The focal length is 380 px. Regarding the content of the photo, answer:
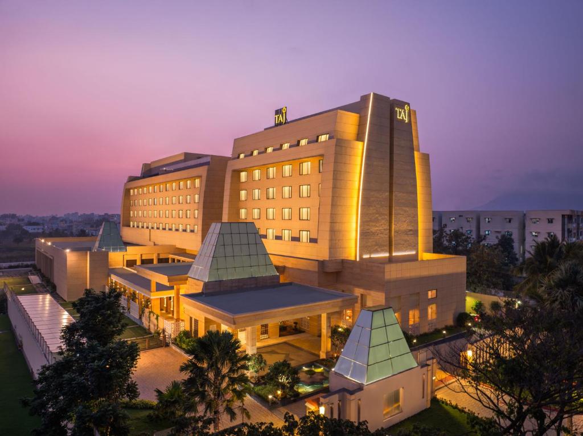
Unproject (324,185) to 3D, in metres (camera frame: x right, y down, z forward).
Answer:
(3.49, -3.46, 40.16)

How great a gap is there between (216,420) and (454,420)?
14.1 metres

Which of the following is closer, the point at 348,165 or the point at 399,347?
the point at 399,347

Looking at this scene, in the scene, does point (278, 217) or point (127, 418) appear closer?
point (127, 418)

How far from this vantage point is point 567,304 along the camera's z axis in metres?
24.4

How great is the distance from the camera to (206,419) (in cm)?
1562

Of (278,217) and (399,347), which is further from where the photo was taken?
(278,217)

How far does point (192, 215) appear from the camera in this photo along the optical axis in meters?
61.9

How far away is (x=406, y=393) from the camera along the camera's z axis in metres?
22.5

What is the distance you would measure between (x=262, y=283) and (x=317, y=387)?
45.6 feet

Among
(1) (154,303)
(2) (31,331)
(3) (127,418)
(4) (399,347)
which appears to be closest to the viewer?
(3) (127,418)

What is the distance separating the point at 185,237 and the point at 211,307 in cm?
3506

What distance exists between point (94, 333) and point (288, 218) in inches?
1037

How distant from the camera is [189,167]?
227 ft

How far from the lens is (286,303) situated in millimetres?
31469

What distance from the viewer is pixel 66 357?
20.2 meters

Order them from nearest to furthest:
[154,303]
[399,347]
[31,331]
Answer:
[399,347] → [31,331] → [154,303]

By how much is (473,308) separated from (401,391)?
28618 millimetres

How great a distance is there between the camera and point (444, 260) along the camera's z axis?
40594 mm

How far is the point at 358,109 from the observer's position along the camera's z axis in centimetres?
4244

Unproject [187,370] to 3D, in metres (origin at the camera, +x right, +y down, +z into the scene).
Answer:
(-5.12, 7.52, 18.55)

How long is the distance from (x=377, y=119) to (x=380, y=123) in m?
0.64

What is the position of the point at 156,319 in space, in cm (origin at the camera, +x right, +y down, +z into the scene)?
(-1379, 1033, 3838)
